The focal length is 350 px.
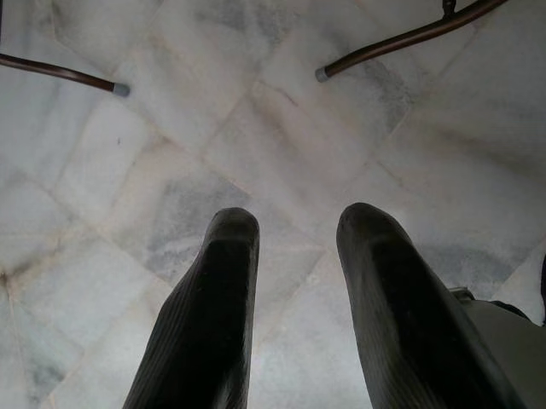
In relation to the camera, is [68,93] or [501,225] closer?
[501,225]

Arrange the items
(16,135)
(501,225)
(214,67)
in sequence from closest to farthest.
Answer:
(501,225), (214,67), (16,135)

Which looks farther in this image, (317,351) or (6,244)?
(6,244)

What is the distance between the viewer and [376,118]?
25.76 inches

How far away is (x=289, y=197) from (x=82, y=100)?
51.0cm

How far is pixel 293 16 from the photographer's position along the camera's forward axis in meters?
0.691

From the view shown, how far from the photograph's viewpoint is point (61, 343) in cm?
74.2

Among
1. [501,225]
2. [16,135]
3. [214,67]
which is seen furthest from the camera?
[16,135]

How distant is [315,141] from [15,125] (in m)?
0.692

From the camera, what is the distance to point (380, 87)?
2.151 feet

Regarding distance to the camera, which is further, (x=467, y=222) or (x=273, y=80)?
(x=273, y=80)

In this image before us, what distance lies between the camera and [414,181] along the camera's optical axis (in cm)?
63.9

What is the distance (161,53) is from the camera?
732 millimetres

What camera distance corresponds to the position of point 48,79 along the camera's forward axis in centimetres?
78.8

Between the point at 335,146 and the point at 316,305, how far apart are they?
0.303m

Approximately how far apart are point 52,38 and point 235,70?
1.495ft

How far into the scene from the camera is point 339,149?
0.662m

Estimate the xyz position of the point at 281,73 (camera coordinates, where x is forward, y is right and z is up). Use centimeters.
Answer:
(68.7, 1.2, 25.8)

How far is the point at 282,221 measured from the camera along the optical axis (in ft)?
2.201

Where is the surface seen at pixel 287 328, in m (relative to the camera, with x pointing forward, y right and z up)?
(0.660, 0.021, -0.238)

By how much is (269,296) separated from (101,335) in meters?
0.371

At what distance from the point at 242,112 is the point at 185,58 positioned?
173 millimetres

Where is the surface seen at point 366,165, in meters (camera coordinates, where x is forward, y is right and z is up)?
(0.653, 0.169, 0.071)
